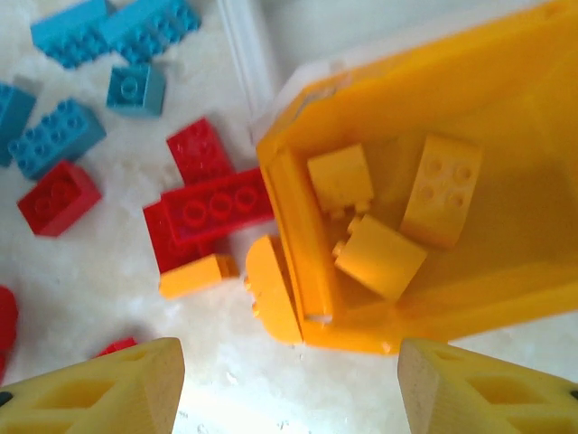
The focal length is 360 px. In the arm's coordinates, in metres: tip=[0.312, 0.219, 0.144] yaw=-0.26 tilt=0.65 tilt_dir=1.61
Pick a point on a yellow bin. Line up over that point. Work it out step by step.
Yellow bin: pixel (494, 86)
Spot straight below the gripper: (328, 319)
Gap right in the picture ≈ 0.092 m
Gap up in the picture ≈ 0.123 m
Picture right, in the arm's axes = (cos(yaw), sin(yaw)) = (cos(-0.26), sin(-0.26)) = (0.966, -0.257)
Picture up, in the arm's axes = (-sin(yaw), cos(yaw)) = (0.257, 0.966)
Move = gap right · picture right + gap up · picture up = 0.092 · (0.966, -0.257) + 0.123 · (0.257, 0.966) = (0.120, 0.095) m
Goal = tip + move = (0.312, 0.219) + (0.120, 0.095) = (0.432, 0.314) m
Distance to move = √(0.120² + 0.095²) = 0.153 m
Already lined up (within 0.02 m)? 0.153 ≥ 0.02, so no
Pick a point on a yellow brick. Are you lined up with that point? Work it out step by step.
Yellow brick: pixel (340, 172)
Spot straight below the gripper: (328, 319)
Gap right in the picture ≈ 0.007 m
Gap up in the picture ≈ 0.078 m
Picture right, in the arm's axes = (cos(yaw), sin(yaw)) = (cos(-0.26), sin(-0.26)) = (0.966, -0.257)
Picture up, in the arm's axes = (-sin(yaw), cos(yaw)) = (0.257, 0.966)
Move = gap right · picture right + gap up · picture up = 0.007 · (0.966, -0.257) + 0.078 · (0.257, 0.966) = (0.027, 0.074) m
Goal = tip + move = (0.312, 0.219) + (0.027, 0.074) = (0.339, 0.293) m
Distance to move = √(0.027² + 0.074²) = 0.079 m
Lined up (within 0.02 m)? 0.079 ≥ 0.02, so no
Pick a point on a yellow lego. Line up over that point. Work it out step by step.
Yellow lego: pixel (436, 212)
Spot straight below the gripper: (328, 319)
Gap right in the picture ≈ 0.059 m
Gap up in the picture ≈ 0.056 m
Picture right, in the arm's axes = (cos(yaw), sin(yaw)) = (cos(-0.26), sin(-0.26)) = (0.966, -0.257)
Picture up, in the arm's axes = (-sin(yaw), cos(yaw)) = (0.257, 0.966)
Move = gap right · picture right + gap up · picture up = 0.059 · (0.966, -0.257) + 0.056 · (0.257, 0.966) = (0.071, 0.039) m
Goal = tip + move = (0.312, 0.219) + (0.071, 0.039) = (0.383, 0.258) m
Distance to move = √(0.071² + 0.039²) = 0.081 m
Already lined up (within 0.02 m)? 0.081 ≥ 0.02, so no
